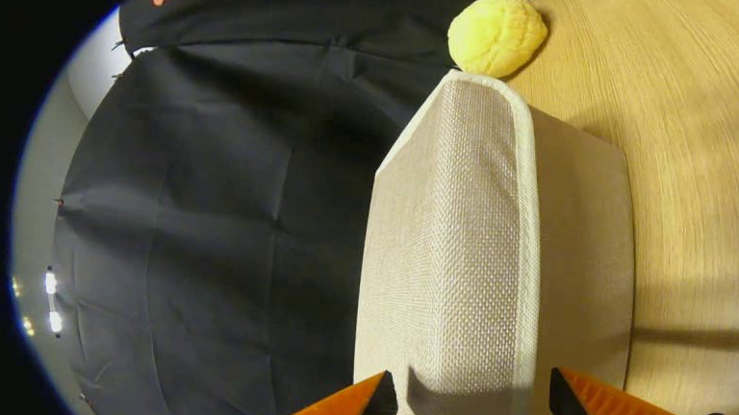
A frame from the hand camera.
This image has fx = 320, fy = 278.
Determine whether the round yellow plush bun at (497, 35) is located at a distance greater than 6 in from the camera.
Yes.
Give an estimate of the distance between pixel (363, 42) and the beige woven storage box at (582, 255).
Around 37.5 in.
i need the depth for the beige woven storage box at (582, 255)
Around 5.9 in.
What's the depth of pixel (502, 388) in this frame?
Around 4.1 in.
